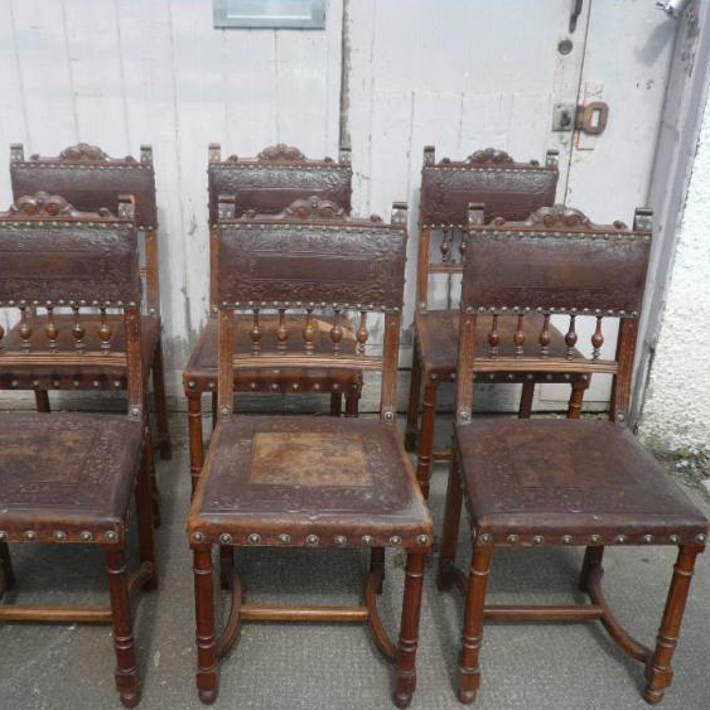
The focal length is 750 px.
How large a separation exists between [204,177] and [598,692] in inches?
94.7

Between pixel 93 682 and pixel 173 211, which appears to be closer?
pixel 93 682

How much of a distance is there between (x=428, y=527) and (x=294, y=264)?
0.81 meters

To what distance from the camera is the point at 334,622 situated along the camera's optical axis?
2226mm

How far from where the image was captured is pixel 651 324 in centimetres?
326

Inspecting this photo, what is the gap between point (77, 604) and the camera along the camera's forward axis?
235 cm

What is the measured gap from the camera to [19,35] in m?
2.93

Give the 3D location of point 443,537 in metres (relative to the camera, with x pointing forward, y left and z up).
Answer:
(2.45, -0.29, -0.60)

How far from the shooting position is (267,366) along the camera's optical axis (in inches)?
86.9

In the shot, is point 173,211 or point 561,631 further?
point 173,211

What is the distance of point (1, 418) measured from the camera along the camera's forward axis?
6.93ft

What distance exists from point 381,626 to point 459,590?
0.41 m

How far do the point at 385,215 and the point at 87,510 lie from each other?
197cm

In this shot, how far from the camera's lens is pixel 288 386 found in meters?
2.47

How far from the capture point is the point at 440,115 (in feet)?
10.3

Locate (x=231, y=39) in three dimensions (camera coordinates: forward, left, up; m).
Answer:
(3.00, 0.50, 1.26)

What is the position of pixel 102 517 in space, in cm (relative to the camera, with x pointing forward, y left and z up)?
(175, 60, -39)

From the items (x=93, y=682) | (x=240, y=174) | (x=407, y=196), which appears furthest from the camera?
(x=407, y=196)

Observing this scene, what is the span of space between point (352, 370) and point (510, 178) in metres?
1.07

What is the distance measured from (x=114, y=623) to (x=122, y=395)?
174cm

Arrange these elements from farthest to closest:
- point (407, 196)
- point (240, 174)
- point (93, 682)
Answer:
point (407, 196)
point (240, 174)
point (93, 682)

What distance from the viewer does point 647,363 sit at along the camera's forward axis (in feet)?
10.8

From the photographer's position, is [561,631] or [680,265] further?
[680,265]
